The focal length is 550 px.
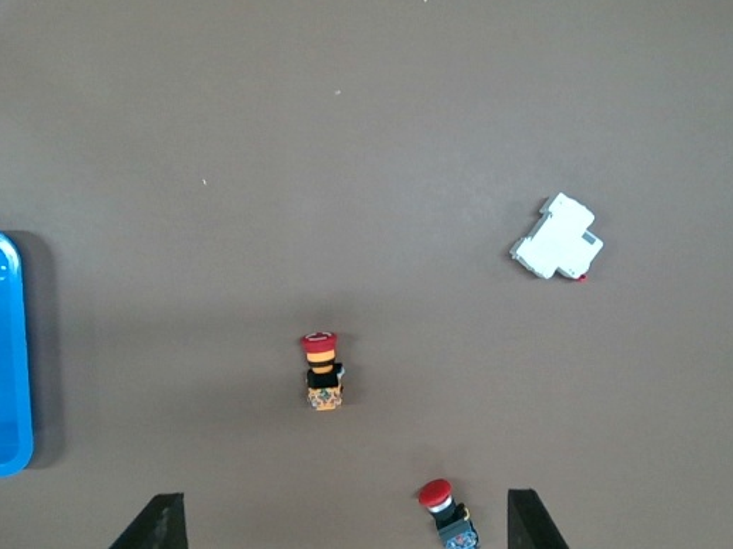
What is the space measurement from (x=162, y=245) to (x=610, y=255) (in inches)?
18.69

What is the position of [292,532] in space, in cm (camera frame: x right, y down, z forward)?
(-8.4, 29.0, 60.1)

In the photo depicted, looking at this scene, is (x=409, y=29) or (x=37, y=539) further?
(x=37, y=539)

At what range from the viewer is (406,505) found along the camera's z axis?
59.3 centimetres

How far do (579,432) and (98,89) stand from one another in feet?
2.058

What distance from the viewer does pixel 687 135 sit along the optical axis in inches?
21.93

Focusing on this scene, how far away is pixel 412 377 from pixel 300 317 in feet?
0.446

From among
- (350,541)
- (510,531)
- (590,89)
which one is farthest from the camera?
(350,541)

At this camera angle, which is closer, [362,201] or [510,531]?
[510,531]

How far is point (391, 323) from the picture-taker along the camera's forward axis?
58.4cm

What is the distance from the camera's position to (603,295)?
57.0 cm

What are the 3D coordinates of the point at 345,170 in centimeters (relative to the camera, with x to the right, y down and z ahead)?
(-2.1, -10.8, 57.7)

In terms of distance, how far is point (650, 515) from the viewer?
1.901ft

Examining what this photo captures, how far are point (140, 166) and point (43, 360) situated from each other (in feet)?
0.789

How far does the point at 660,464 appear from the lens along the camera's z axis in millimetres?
576

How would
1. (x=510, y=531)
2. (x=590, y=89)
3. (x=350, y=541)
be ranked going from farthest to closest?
(x=350, y=541)
(x=590, y=89)
(x=510, y=531)

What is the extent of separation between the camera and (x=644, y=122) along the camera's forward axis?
0.559 m

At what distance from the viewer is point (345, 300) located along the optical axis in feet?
1.919

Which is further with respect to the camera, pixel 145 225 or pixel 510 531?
pixel 145 225

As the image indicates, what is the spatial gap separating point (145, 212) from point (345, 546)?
0.427 meters

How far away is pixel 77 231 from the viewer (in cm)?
59.5

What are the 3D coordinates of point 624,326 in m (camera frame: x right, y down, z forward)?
(0.274, 0.055, 0.571)

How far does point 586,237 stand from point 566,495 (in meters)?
0.285
